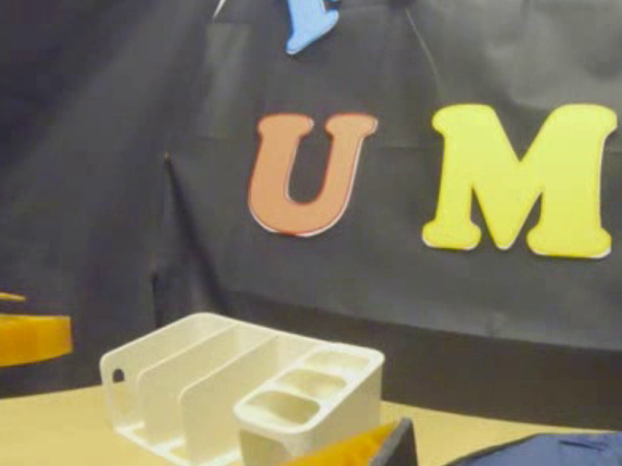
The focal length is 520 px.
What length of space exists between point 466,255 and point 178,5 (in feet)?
4.576

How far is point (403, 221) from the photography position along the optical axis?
107.1 centimetres

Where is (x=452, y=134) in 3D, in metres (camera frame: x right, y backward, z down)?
(0.287, -1.045, -0.236)

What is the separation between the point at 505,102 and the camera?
0.987 metres

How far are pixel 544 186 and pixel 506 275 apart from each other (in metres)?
0.205

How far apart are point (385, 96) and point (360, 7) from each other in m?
0.368

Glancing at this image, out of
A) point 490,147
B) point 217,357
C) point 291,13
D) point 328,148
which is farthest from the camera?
point 291,13

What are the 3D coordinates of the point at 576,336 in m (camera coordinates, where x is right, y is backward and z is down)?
(0.445, -0.797, 0.206)

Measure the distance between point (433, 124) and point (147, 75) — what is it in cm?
99.3

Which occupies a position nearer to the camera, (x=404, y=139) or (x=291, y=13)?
(x=404, y=139)

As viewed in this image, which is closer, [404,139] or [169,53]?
[404,139]

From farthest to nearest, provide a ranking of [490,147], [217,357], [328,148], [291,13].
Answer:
1. [291,13]
2. [328,148]
3. [490,147]
4. [217,357]

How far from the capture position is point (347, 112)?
1.244 m

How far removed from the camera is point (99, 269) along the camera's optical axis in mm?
1376

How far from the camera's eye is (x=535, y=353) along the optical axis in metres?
0.832

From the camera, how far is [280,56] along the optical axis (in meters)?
1.458

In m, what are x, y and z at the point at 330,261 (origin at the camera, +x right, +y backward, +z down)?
(0.041, -1.156, 0.069)

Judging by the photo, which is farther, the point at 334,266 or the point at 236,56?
the point at 236,56

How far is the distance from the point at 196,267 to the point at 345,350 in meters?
0.840

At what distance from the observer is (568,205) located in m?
0.863

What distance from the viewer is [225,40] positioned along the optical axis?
1.664 meters

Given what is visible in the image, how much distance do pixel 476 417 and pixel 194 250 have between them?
0.918 metres

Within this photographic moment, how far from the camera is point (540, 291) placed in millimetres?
859
